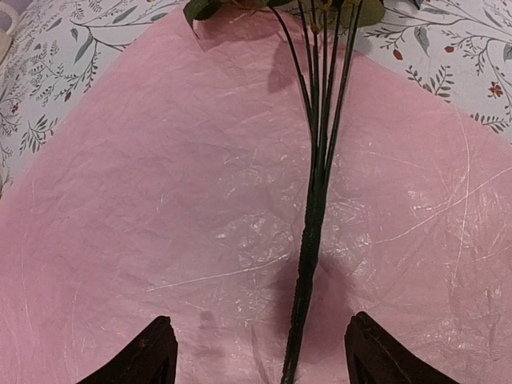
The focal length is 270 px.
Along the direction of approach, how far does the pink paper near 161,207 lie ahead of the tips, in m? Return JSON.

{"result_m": 0.071}

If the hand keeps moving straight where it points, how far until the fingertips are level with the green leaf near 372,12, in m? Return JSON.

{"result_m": 0.132}

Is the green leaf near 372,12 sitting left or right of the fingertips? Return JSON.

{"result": "right"}

